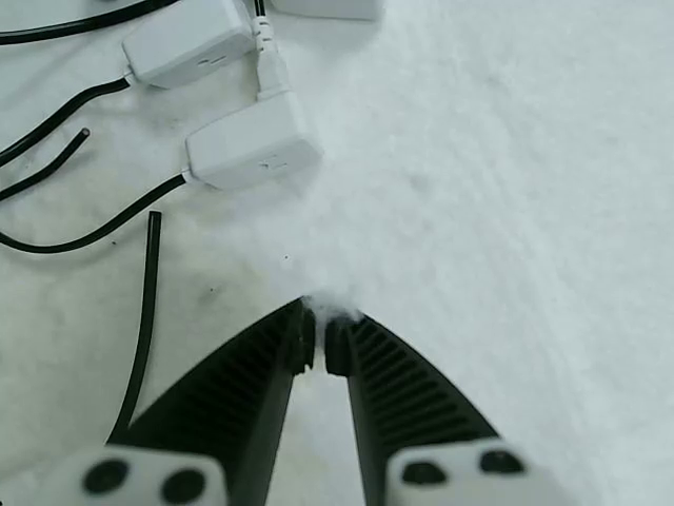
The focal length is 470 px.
Between point column 228, row 417 and point column 546, row 390, the one closer to the camera is point column 228, row 417.
Between point column 80, row 265 and the white corded block located at column 254, row 142, the one closer to the camera is the white corded block located at column 254, row 142.
Between point column 53, row 351 and point column 578, row 372, the one closer to the camera is point column 578, row 372.
The distance between the lens and point column 526, row 361 is nineteen centimetres.
The distance separating the white corded block located at column 254, row 142 and point column 53, row 351 is roughly fourteen centimetres.
Point column 129, row 300 is at a depth of twenty-one centimetres.
